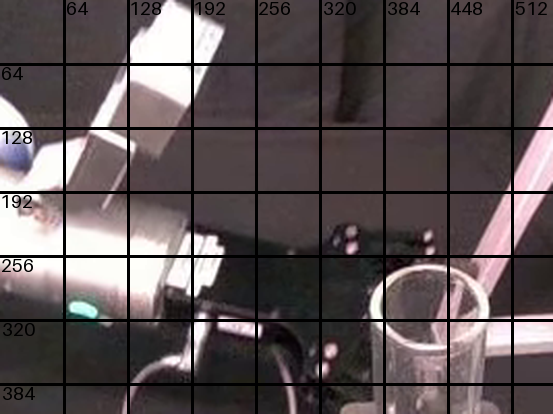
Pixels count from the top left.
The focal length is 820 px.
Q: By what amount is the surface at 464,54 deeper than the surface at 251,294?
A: 435 millimetres
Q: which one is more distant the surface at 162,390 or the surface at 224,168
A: The surface at 224,168
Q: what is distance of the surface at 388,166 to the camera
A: 776 millimetres
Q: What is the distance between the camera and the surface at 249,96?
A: 837 millimetres
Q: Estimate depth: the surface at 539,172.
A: 477 millimetres
